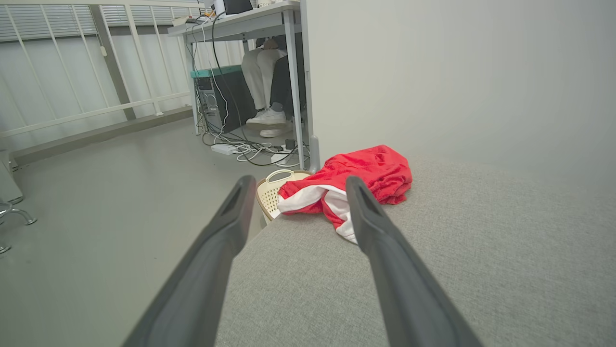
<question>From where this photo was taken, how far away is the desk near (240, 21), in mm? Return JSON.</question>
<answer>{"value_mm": 1180}</answer>
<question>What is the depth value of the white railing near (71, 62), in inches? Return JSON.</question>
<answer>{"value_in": 76.9}</answer>
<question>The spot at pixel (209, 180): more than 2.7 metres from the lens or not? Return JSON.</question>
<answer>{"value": false}</answer>
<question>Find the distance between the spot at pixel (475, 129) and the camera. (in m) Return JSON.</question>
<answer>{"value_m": 0.670}</answer>
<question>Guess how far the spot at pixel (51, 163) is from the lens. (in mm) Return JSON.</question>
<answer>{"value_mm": 1983}</answer>
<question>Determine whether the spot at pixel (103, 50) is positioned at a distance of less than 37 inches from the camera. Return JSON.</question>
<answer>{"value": false}</answer>
